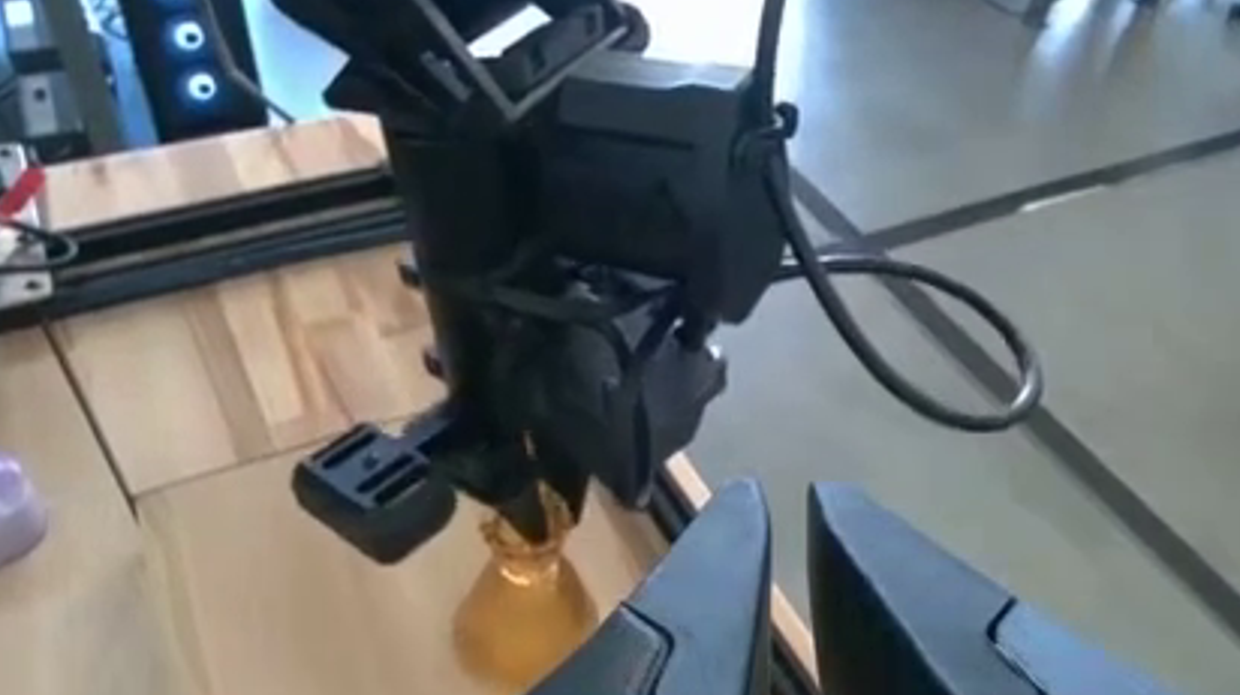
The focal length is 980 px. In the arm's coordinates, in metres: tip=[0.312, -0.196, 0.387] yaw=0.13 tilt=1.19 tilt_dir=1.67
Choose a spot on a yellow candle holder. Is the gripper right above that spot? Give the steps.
Yellow candle holder: at (528, 615)
Going straight down, the gripper lands: below the picture
Offset right in the picture ~ -0.074 m
Offset up in the picture ~ 0.201 m
Picture right, in the arm's axes = (cos(yaw), sin(yaw)) = (cos(0.13), sin(0.13)) = (0.992, 0.130)
Picture up, in the arm's axes = (-sin(yaw), cos(yaw)) = (-0.130, 0.992)
Move = offset right * picture right + offset up * picture up = -0.074 * (0.992, 0.130) + 0.201 * (-0.130, 0.992) = (-0.100, 0.190) m
Goal = tip + move = (0.312, -0.196) + (-0.100, 0.190) = (0.212, -0.006) m
Length of the move = sqrt((-0.100)**2 + 0.190**2) = 0.215 m
Lined up (within 0.02 m)? 0.215 >= 0.02, so no
